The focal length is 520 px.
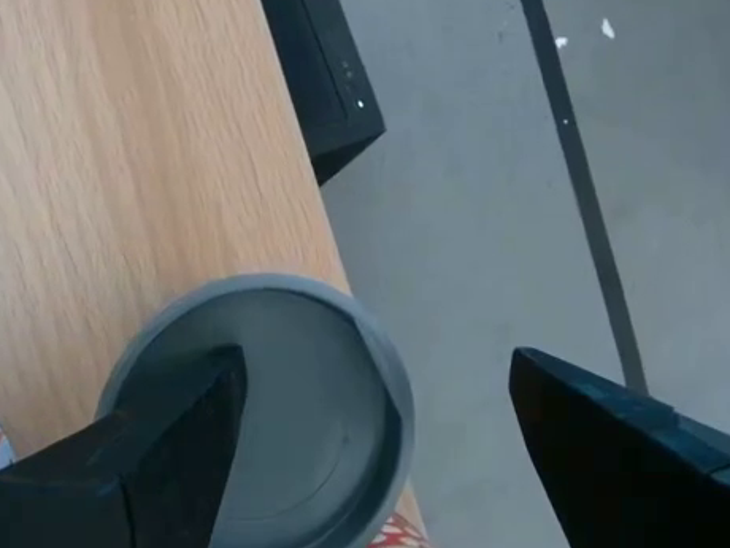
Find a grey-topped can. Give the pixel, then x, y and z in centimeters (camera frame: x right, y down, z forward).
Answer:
[268, 409], at (-2.1, 3.0, 11.3)

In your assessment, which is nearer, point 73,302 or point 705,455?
point 705,455

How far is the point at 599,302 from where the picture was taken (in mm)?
1475

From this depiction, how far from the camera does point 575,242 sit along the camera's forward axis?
1445mm

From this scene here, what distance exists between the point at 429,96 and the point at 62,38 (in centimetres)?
123.4

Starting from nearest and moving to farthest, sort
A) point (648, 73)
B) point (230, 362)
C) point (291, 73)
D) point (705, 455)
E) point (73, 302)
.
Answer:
1. point (705, 455)
2. point (230, 362)
3. point (73, 302)
4. point (291, 73)
5. point (648, 73)

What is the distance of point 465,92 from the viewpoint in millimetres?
1328

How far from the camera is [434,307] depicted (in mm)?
1273

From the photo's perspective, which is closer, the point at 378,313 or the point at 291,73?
the point at 291,73

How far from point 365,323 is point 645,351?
1684 mm

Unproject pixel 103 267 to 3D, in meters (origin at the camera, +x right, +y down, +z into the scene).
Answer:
(-0.074, -0.002, 0.141)

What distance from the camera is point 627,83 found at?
5.055 feet

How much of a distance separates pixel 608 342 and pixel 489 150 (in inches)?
25.54

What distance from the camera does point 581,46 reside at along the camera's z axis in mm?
1478

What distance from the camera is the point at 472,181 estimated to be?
132.6cm

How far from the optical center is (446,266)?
1290mm

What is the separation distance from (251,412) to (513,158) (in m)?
1.372

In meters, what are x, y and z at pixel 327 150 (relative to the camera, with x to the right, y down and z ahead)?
(-0.050, -0.164, 0.682)
